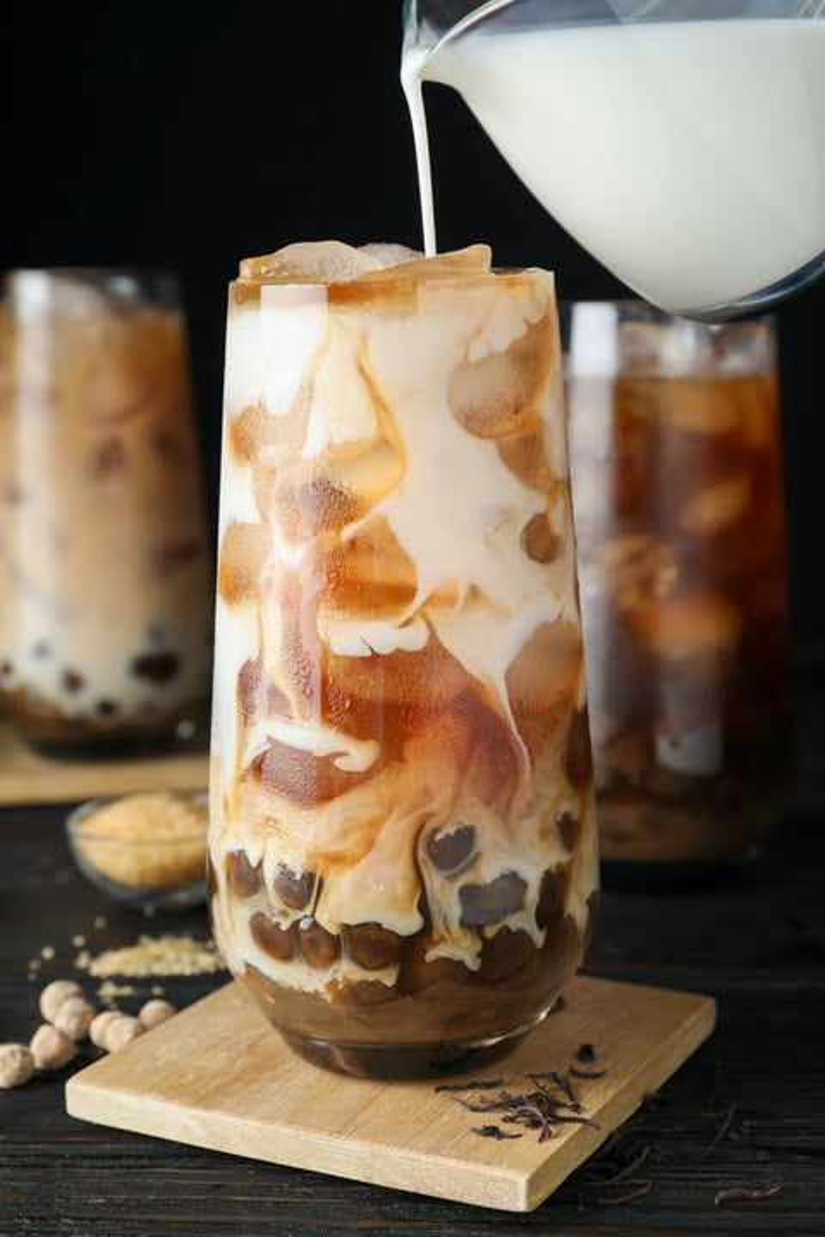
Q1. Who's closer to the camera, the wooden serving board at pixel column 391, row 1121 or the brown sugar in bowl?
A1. wooden serving board

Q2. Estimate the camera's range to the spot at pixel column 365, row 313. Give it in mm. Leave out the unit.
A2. 506

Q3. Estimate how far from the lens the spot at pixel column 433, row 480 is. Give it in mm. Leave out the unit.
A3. 509

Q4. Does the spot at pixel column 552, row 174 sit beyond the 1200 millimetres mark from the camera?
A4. no

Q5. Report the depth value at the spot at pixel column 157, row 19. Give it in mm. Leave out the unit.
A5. 868

